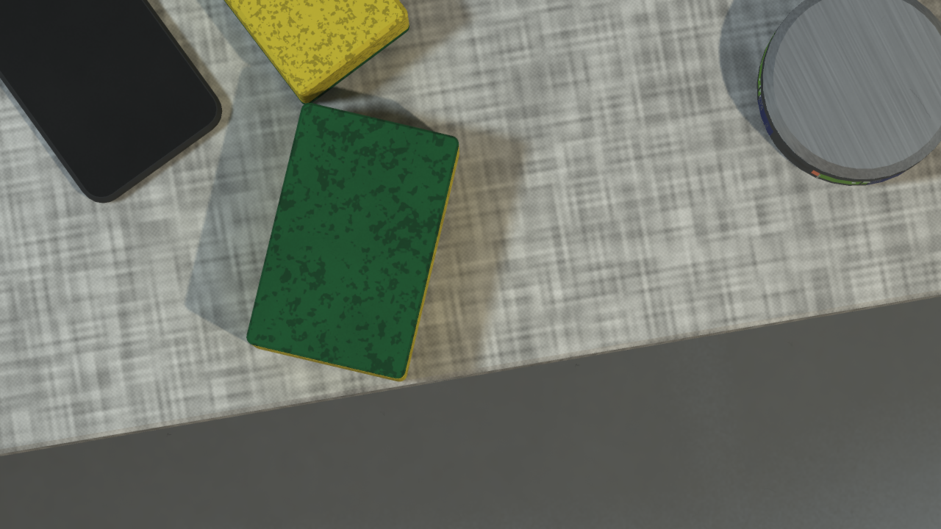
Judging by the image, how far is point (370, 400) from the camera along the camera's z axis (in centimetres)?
217.7

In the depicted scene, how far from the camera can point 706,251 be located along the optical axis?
1265 mm

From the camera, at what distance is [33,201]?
1267 millimetres

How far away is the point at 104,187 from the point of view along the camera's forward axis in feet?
4.131

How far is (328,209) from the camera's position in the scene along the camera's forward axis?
4.024ft

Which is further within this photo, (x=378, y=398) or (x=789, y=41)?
(x=378, y=398)

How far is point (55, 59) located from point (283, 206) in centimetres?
12.7

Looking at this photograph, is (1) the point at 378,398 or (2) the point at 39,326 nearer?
(2) the point at 39,326

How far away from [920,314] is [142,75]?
3.427ft

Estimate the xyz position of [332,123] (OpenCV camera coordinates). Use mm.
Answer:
(-59, -60, 1229)

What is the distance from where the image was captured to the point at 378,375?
1230mm

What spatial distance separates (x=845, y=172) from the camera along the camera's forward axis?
4.050 ft

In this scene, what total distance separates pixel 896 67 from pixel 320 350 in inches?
10.78

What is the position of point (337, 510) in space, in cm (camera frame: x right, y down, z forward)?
(-10.0, 18.5, 217.0)

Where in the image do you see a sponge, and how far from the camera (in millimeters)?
(353,242), 1225 millimeters

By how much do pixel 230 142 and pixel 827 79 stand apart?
0.261m

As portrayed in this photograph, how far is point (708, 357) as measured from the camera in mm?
2179
